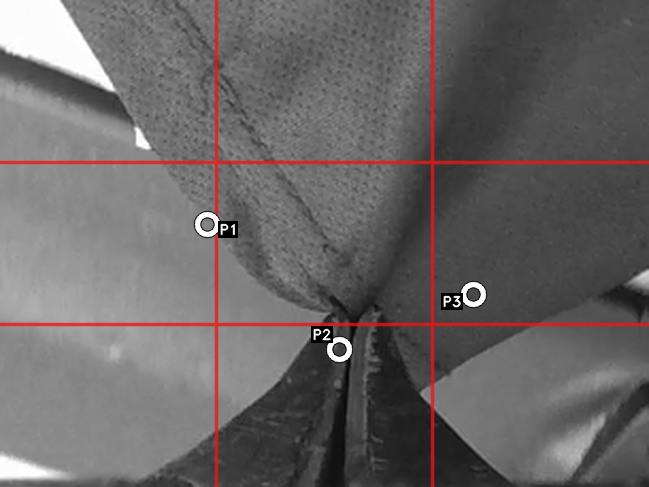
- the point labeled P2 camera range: 4.8in.
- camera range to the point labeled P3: 6.5in.
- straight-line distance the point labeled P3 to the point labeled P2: 2.0in.
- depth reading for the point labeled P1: 7.0in.
